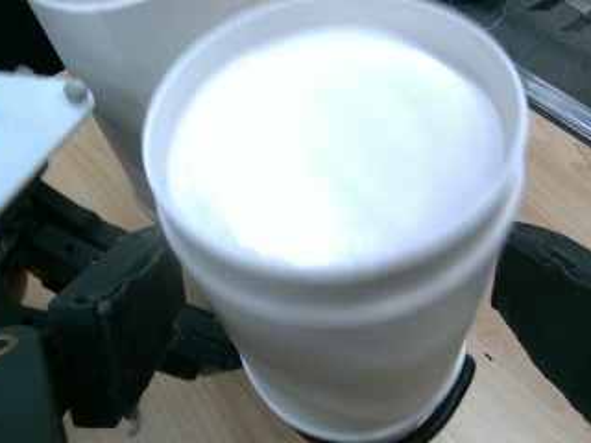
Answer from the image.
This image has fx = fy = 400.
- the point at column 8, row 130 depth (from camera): 0.093 m.
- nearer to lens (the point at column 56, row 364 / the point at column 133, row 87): The point at column 56, row 364.
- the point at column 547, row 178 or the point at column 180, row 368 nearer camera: The point at column 180, row 368.
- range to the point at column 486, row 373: 0.264 m.
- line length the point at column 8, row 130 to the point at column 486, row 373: 0.287 m.
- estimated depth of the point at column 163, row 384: 0.289 m.
